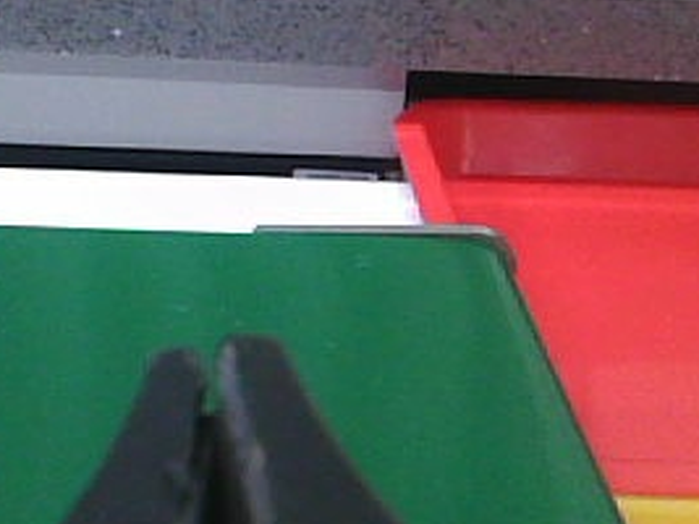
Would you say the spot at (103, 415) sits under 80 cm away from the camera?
Yes
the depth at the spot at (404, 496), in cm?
30.0 cm
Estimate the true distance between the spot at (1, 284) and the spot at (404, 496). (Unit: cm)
12.9 cm
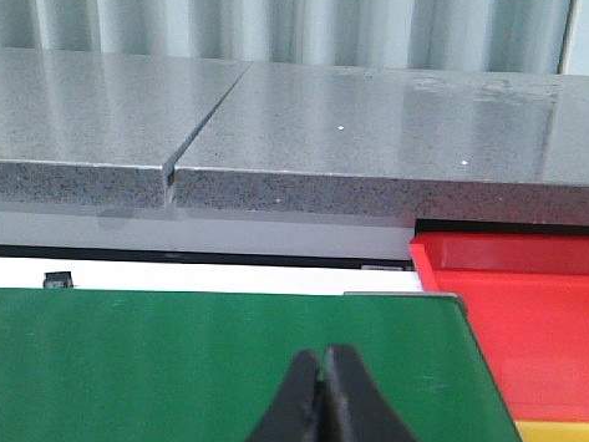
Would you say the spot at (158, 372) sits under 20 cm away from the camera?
No
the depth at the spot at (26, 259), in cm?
57.8 cm
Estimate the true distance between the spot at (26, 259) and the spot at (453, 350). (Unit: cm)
41.4 cm
